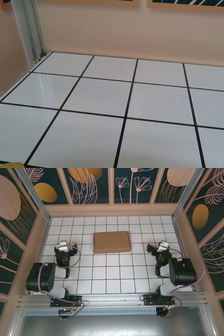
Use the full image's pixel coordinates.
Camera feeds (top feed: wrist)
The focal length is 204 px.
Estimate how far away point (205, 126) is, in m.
0.28
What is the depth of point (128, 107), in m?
0.31
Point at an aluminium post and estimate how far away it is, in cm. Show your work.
Position in the image: (28, 20)
Opposite edges: (16, 21), (38, 15)
Apparent span = sqrt((38 - 16)^2 + (21 - 15)^2) = 23 px
Real span ≈ 5.2 cm
Depth = focal length * real span / apparent span = 204 * 5.2 / 23 = 46.1 cm
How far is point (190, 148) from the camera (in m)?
0.25
